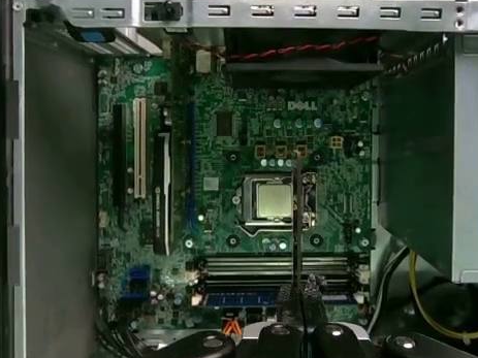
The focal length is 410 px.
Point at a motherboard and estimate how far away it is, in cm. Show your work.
Position in the image: (199, 154)
Edge pixels: (98, 189), (371, 189)
Size in pixels = 371 - 98 = 273 px
Actual size: about 24.3 cm
Distance from the camera = focal length * actual size / size in pixels = 410 * 24.3 / 273 = 36.5 cm
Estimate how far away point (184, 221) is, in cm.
32.7
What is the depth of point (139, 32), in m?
0.256
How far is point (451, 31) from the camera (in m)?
0.214
